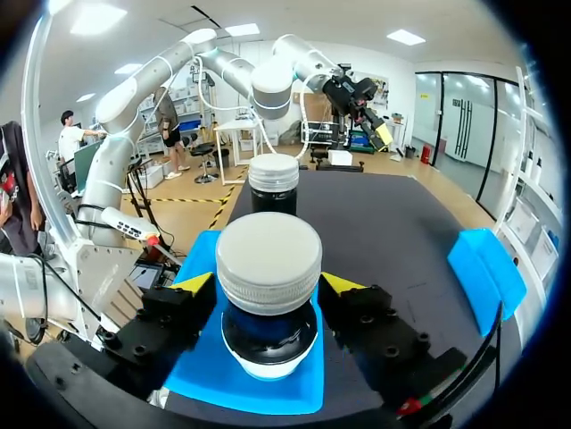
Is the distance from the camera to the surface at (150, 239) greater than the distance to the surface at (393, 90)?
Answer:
Nope.
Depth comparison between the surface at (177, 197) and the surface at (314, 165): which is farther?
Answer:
The surface at (314, 165).
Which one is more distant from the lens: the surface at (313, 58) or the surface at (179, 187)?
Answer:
The surface at (179, 187).
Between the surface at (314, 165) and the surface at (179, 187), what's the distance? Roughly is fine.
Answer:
~2.0 metres.
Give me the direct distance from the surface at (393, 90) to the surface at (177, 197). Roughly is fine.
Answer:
~5.0 metres.
